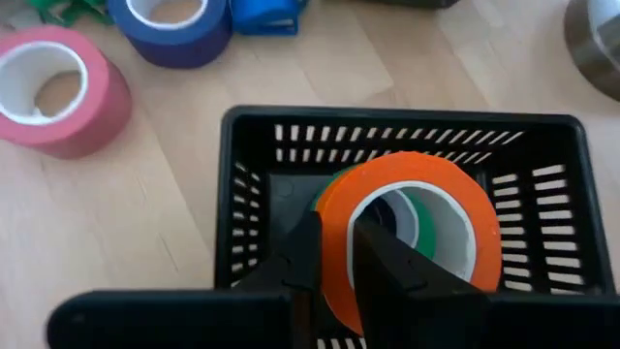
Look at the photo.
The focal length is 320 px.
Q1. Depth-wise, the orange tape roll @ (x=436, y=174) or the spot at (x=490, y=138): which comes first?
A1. The orange tape roll @ (x=436, y=174)

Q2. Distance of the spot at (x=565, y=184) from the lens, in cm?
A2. 13.7 centimetres

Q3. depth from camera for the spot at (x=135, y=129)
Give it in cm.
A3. 17.1 centimetres

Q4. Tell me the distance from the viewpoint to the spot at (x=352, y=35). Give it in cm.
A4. 19.6 centimetres

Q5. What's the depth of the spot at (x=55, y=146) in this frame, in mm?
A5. 150 millimetres

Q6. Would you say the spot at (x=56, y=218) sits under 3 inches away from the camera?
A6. No

